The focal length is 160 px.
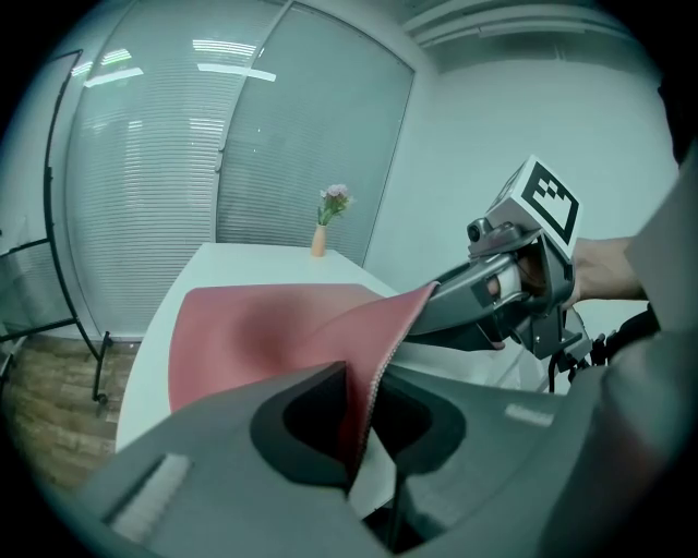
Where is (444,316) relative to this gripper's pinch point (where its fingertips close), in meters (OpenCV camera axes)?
(0.062, -0.026, 0.002)

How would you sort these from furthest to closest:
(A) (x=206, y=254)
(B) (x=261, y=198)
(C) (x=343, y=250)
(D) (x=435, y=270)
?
(C) (x=343, y=250), (D) (x=435, y=270), (B) (x=261, y=198), (A) (x=206, y=254)

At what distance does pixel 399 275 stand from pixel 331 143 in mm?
994

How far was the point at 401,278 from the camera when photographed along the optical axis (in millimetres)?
1190

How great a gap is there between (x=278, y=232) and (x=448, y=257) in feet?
3.544

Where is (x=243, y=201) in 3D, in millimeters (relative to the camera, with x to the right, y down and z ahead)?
(-572, -422, 737)

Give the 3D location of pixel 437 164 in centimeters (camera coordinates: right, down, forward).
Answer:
(59.2, -79.0, 90.3)

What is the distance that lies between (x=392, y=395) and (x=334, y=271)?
0.505 metres

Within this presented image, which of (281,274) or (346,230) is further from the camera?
(346,230)

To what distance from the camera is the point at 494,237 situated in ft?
0.365

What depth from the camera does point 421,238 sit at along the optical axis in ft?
3.501

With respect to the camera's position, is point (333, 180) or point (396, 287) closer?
point (333, 180)

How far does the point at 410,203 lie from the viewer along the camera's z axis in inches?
41.91

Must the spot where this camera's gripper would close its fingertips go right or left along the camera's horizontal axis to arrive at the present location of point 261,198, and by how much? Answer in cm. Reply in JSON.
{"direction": "left", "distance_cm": 49.8}

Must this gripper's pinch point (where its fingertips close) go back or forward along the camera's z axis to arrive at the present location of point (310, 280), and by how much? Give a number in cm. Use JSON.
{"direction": "forward", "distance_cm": 34.7}

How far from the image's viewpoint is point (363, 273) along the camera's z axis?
24.50 inches

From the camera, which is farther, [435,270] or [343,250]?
[343,250]

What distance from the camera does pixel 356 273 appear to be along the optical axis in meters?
0.603

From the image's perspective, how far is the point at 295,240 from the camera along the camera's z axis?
0.988 meters

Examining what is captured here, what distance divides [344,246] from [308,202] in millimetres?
412

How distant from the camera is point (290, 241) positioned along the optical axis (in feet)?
3.208

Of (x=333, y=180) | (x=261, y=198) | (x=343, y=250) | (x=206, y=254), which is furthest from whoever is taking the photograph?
(x=343, y=250)

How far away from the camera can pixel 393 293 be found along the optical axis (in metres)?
0.513

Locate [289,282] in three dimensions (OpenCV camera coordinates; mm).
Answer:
(-162, 8, 417)

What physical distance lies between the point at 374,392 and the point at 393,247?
1196mm

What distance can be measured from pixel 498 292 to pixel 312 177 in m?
1.030

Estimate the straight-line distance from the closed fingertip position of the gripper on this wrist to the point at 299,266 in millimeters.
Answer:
467
